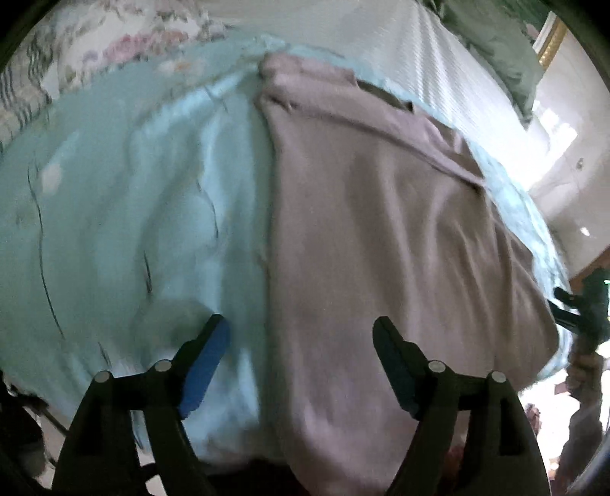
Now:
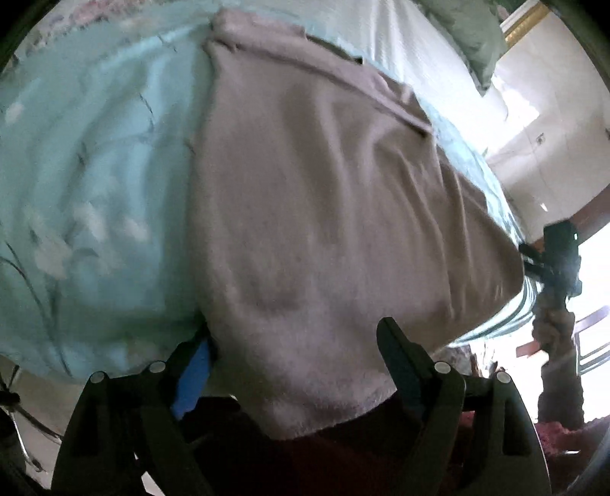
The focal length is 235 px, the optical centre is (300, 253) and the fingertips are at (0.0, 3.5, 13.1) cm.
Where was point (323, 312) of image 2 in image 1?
[379, 410]
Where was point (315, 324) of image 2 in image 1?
[370, 423]
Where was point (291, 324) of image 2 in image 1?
[351, 425]
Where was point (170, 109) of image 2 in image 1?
[233, 202]
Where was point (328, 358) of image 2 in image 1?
[378, 449]
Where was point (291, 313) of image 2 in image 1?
[352, 416]
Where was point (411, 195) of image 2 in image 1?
[468, 281]
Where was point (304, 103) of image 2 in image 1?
[369, 181]
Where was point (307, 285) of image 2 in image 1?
[368, 387]
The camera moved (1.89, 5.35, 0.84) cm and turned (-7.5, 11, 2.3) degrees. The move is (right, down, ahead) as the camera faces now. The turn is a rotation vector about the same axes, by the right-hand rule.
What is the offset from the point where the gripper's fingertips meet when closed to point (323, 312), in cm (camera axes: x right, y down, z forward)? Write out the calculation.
In image 1: (379, 410)
Lens distortion: too large to triangulate
Depth by eye: about 12.0 cm
Right of the camera = (x - centre x) * depth / focal length = (323 - 300) * 12.0 / 235 = 1.2 cm
Down from the camera = (y - centre y) * depth / focal length = (312 - 253) * 12.0 / 235 = 3.0 cm
Offset = (right, down, depth) - fingertips = (1.2, 3.0, 12.0) - (0.0, 3.5, 13.1) = (1.2, -0.5, -1.1) cm
Would the fingertips close on that exact spot? yes
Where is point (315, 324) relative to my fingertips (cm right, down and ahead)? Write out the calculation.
In image 1: (370, 423)
Lens distortion: too large to triangulate
Depth by eye: about 11.6 cm
Right of the camera = (x - centre x) * depth / focal length = (315 - 300) * 11.6 / 235 = 0.7 cm
Down from the camera = (y - centre y) * depth / focal length = (324 - 253) * 11.6 / 235 = 3.5 cm
Offset = (right, down, depth) - fingertips = (0.7, 3.5, 11.6) - (0.0, 3.5, 13.1) = (0.7, 0.0, -1.5) cm
Would the fingertips close on that exact spot? yes
